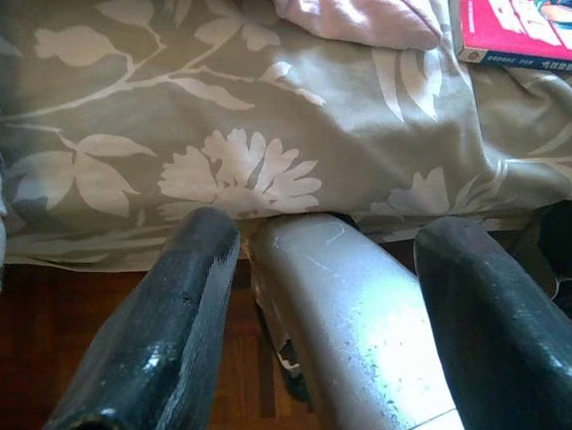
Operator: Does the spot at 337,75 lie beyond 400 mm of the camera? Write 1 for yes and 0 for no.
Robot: 0
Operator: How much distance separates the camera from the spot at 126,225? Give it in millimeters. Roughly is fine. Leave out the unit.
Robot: 276
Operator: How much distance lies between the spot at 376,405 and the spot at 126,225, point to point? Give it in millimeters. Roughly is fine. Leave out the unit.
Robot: 203
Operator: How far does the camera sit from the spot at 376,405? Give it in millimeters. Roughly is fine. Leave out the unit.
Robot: 145
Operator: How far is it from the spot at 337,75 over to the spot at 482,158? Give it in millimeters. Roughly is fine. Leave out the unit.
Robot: 117
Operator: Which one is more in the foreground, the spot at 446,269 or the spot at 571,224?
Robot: spot at 446,269
